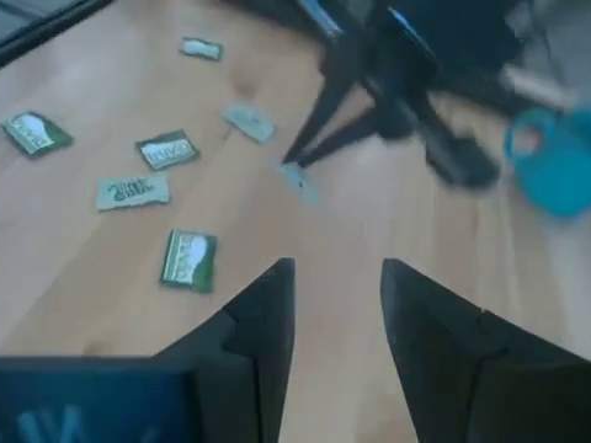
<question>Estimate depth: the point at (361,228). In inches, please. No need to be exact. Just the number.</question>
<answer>15</answer>
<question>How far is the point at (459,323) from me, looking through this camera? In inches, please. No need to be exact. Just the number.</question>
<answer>3</answer>
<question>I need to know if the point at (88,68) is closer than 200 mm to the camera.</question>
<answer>no</answer>
